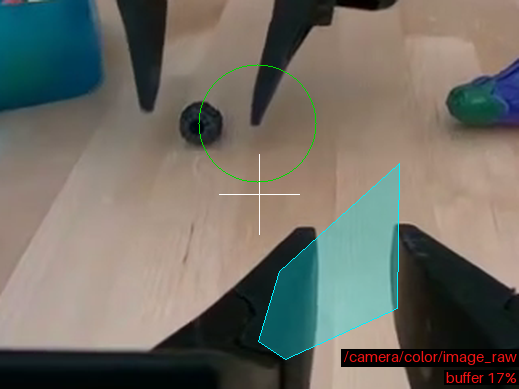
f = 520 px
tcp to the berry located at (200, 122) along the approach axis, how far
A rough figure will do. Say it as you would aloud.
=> one hundred seventy-two millimetres
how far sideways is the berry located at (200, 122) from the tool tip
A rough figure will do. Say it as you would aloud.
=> sixty-four millimetres left
